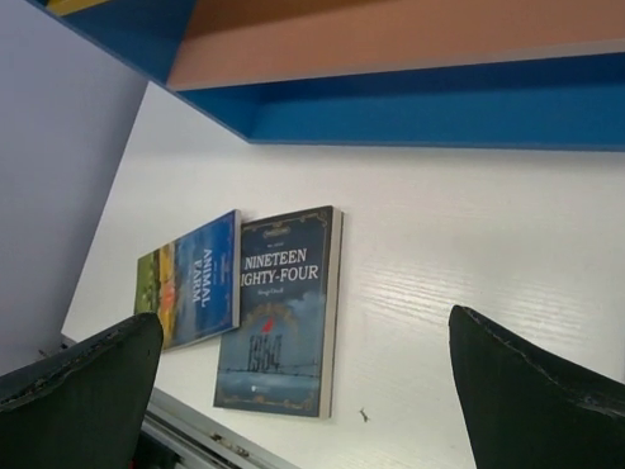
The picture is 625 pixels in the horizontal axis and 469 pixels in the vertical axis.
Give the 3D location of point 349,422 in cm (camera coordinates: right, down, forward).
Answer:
(3.4, 17.3, 45.1)

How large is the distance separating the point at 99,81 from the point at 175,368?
1.628 feet

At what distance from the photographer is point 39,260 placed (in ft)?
2.578

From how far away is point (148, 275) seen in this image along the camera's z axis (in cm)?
67.7

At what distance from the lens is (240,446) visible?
1.705 ft

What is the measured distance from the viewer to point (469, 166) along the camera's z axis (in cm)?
45.8

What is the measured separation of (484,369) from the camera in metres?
0.114

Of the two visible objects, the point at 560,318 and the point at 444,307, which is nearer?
the point at 560,318

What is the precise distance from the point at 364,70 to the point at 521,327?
23.5 centimetres

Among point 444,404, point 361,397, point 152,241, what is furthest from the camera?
point 152,241

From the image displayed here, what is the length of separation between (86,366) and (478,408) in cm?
8.9

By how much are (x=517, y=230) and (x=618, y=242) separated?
0.074 metres

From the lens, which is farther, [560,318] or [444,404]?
[444,404]

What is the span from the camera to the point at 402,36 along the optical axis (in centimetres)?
36.6

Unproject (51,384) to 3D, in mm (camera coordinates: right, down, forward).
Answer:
(-47, 27, 89)

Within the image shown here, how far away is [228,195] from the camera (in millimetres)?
642

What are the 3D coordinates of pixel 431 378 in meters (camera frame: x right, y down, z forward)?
(0.101, 0.122, 0.418)

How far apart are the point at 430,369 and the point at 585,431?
1.204 feet

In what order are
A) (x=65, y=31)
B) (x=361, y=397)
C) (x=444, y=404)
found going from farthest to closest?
1. (x=65, y=31)
2. (x=361, y=397)
3. (x=444, y=404)

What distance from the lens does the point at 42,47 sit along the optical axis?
751 millimetres

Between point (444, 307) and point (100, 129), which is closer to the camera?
point (444, 307)

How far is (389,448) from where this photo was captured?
1.381ft

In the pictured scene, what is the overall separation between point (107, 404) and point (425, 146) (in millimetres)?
429
